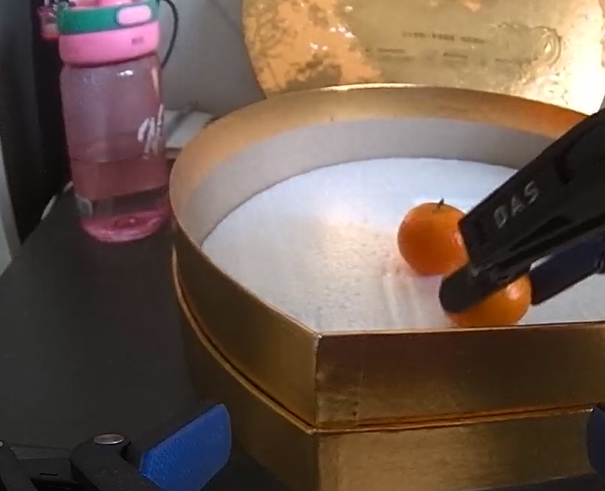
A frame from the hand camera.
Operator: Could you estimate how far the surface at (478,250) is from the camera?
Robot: Seen from the camera, the surface at (478,250) lies at a depth of 7.1 inches.
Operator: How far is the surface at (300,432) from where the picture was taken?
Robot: From the viewpoint of this photo, the surface at (300,432) is 7.6 inches away.
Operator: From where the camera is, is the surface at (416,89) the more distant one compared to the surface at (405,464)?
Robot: Yes
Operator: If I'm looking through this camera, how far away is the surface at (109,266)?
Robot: The distance from the camera to the surface at (109,266) is 14.5 inches.
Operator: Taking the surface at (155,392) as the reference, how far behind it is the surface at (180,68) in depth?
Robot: The difference in camera distance, the surface at (180,68) minus the surface at (155,392), is 12.9 inches.
